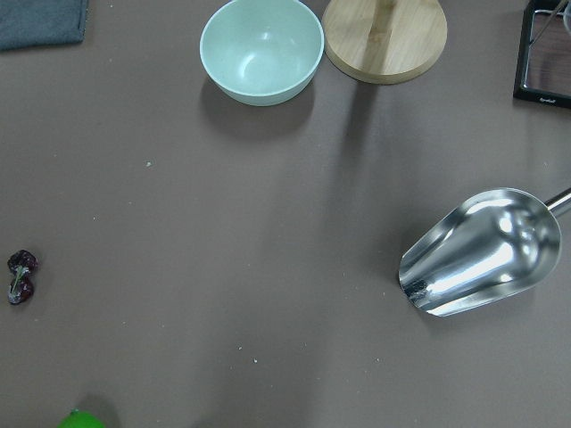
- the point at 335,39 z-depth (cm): 49.6
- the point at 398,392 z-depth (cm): 38.7
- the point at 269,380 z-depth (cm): 39.7
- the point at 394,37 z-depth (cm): 49.1
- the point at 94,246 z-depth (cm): 44.8
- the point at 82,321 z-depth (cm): 42.5
